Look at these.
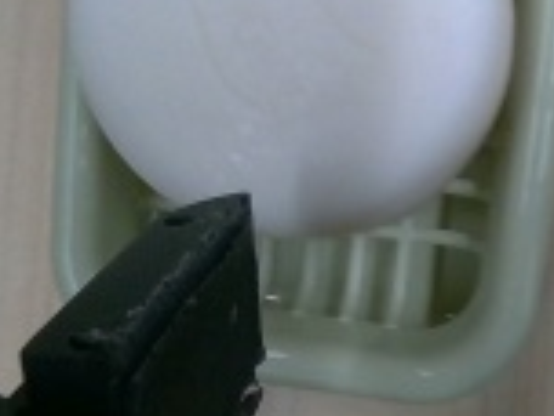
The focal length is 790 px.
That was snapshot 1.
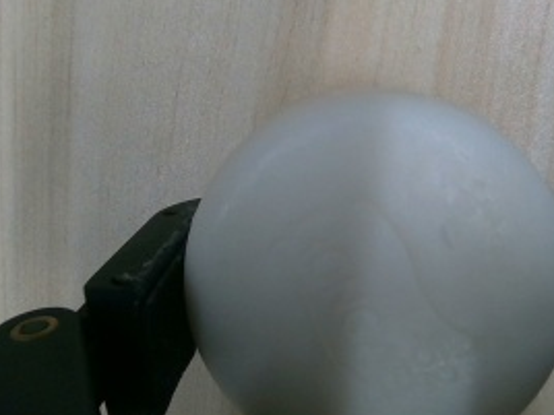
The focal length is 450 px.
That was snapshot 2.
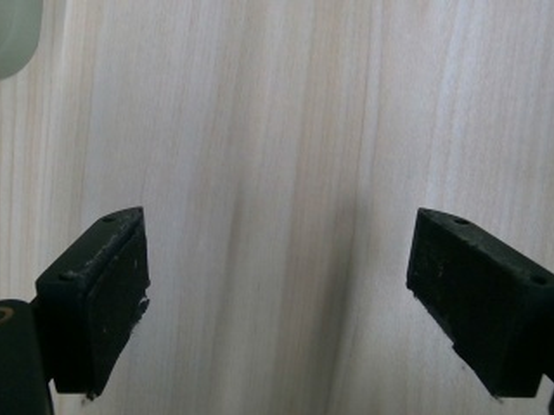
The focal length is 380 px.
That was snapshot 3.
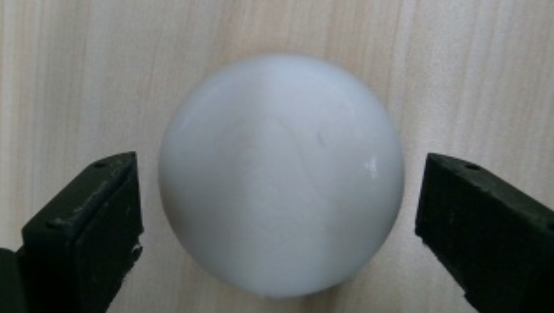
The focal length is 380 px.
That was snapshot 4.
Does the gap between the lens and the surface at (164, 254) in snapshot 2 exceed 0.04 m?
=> Yes.
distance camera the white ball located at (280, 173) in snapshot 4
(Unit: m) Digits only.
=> 0.096
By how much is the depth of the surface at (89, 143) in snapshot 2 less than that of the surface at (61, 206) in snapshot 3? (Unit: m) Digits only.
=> 0.032
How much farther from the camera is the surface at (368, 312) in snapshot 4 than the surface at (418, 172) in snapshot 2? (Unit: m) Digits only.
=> 0.076
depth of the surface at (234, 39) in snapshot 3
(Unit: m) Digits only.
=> 0.139
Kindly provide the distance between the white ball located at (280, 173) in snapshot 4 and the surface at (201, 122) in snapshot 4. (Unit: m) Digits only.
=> 0.024
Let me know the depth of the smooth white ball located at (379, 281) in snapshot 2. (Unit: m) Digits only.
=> 0.064
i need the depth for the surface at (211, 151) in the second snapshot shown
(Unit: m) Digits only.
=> 0.107
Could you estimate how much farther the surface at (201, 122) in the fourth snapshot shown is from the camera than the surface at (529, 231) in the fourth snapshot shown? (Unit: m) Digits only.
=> 0.027
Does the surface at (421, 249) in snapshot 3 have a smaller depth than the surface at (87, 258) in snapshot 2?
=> Yes.
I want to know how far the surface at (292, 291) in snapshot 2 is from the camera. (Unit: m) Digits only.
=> 0.067
